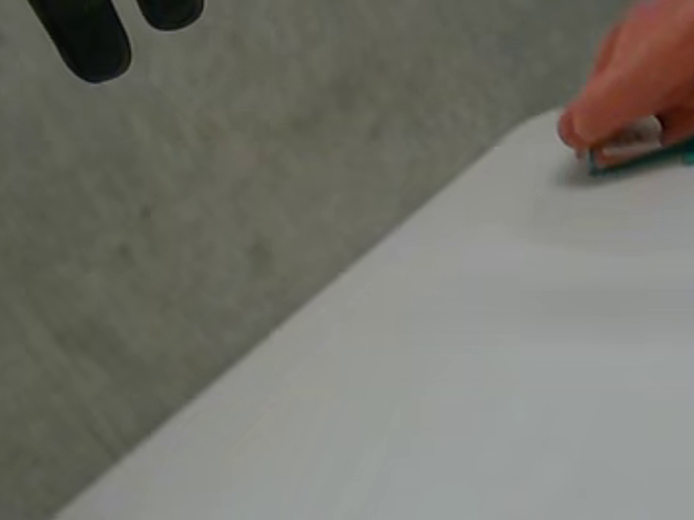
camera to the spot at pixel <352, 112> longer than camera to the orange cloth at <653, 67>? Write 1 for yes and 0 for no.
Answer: 1
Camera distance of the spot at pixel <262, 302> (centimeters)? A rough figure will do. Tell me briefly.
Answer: The spot at pixel <262, 302> is at a depth of 78cm.
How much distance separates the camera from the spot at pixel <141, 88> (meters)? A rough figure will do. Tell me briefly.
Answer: Measured from the camera, the spot at pixel <141, 88> is 0.71m away.
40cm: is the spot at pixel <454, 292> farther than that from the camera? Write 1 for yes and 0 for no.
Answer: 1
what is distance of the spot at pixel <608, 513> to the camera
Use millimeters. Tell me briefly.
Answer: The distance between the lens and the spot at pixel <608, 513> is 341mm.
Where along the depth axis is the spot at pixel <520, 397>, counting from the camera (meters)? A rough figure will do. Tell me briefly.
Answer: The distance from the camera to the spot at pixel <520, 397> is 0.45m.
